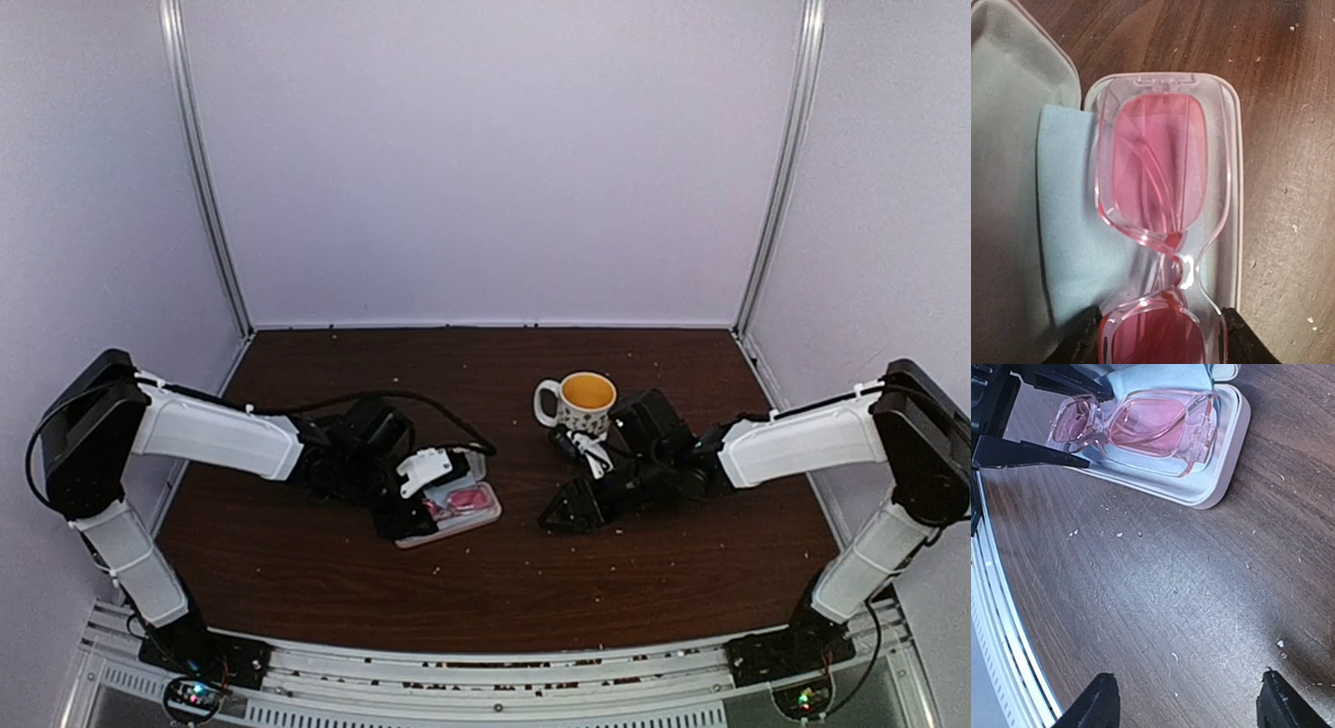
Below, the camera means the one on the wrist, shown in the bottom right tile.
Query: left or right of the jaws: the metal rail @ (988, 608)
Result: left
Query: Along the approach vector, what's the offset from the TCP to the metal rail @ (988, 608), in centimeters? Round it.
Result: 18
